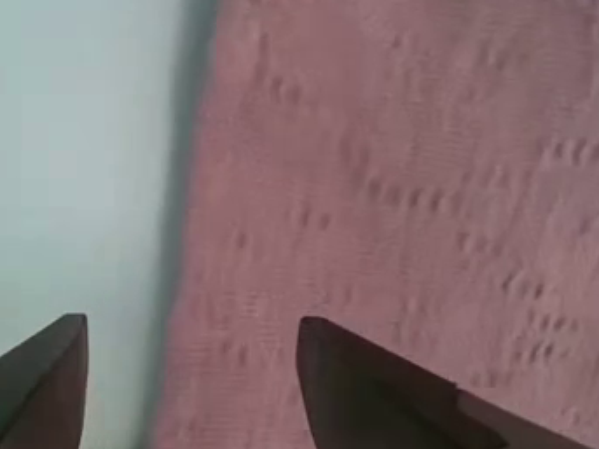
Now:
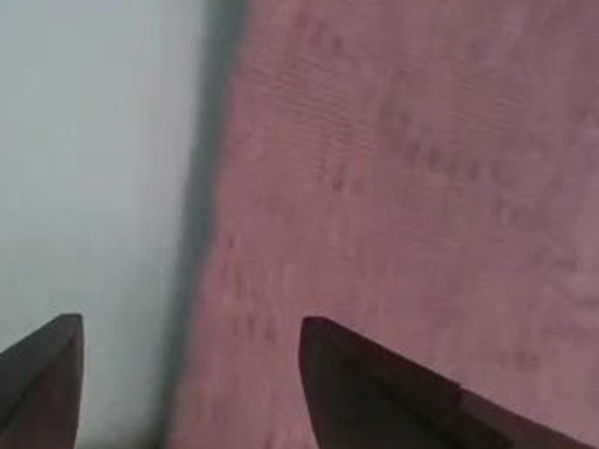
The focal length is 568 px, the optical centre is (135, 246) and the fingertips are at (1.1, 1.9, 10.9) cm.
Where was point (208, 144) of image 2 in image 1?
[179, 180]
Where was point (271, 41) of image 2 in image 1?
[231, 92]
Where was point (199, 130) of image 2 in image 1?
[172, 169]
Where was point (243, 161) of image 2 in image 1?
[209, 200]
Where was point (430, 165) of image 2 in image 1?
[390, 199]
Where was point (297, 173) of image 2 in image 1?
[263, 210]
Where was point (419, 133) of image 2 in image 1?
[379, 170]
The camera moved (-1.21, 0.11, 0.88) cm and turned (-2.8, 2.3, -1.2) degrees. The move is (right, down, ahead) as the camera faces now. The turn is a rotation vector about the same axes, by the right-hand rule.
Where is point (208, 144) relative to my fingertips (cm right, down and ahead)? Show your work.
Match in image 1: (179, 180)
Lens distortion: small
Corrected for the turn = (179, 180) rotated by (2.8, -2.3, 1.2) degrees = (158, 153)
Parallax in x = 158 − 208 = -50 px
Pixels from centre = 158 − 135 = 23 px
Depth = (focal length × move right − pixels from centre × move ahead) ÷ parallax = (568 × (-1.21) − 23 × 0.88) ÷ (-50) = (-687.28 − 20.24) ÷ (-50) = -707.52 ÷ (-50) = 14.2 cm
Right of the camera = (x − centre x) × depth ÷ focal length = (208 − 135) × 14.2 ÷ 568 = 1.8 cm
Down from the camera = (y − centre y) × depth ÷ focal length = (144 − 246) × 14.2 ÷ 568 = -2.5 cm
From the fingertips = (right, down, depth) − fingertips = (1.8, -2.5, 14.2) − (1.1, 1.9, 10.9) = (0.7, -4.4, 3.3) cm
Between the fingers? no
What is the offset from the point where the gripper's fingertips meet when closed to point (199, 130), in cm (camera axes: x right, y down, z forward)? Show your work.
Match in image 1: (172, 169)
Lens distortion: small
Corrected for the turn = (172, 169) rotated by (2.8, -2.3, 1.2) degrees = (151, 141)
Parallax in x = 151 − 199 = -48 px
Pixels from centre = 151 − 135 = 16 px
Depth = (focal length × move right − pixels from centre × move ahead) ÷ parallax = (568 × (-1.21) − 16 × 0.88) ÷ (-48) = (-687.28 − 14.08) ÷ (-48) = -701.36 ÷ (-48) = 14.6 cm
Right of the camera = (x − centre x) × depth ÷ focal length = (199 − 135) × 14.6 ÷ 568 = 1.6 cm
Down from the camera = (y − centre y) × depth ÷ focal length = (130 − 246) × 14.6 ÷ 568 = -3.0 cm
From the fingertips = (right, down, depth) − fingertips = (1.6, -3.0, 14.6) − (1.1, 1.9, 10.9) = (0.5, -4.9, 3.7) cm
Between the fingers? no
